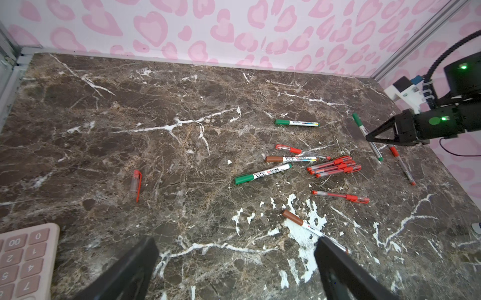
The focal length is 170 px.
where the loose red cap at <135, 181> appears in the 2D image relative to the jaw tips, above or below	above
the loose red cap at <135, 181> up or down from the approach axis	down
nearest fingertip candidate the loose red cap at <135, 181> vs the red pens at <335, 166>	loose red cap
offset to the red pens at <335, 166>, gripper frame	25.5 cm right; 13.5 cm down; 29.1 cm forward
